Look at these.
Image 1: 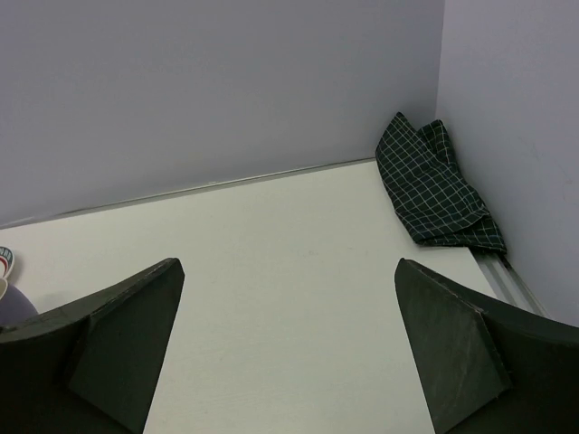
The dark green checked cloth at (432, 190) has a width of 5 inches.
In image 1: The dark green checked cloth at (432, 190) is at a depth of 24 inches.
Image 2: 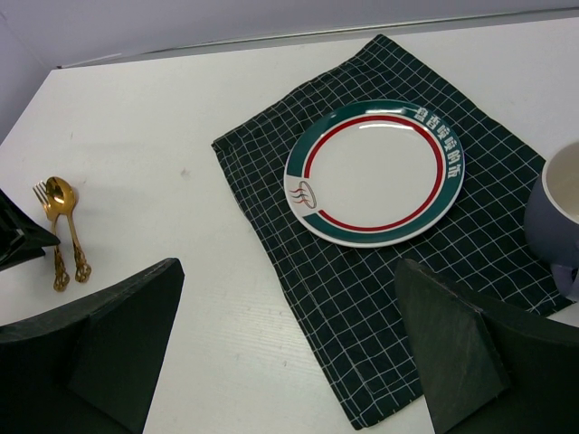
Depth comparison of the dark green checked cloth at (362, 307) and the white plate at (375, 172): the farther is the white plate.
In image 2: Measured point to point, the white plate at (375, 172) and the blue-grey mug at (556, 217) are 8 inches apart.
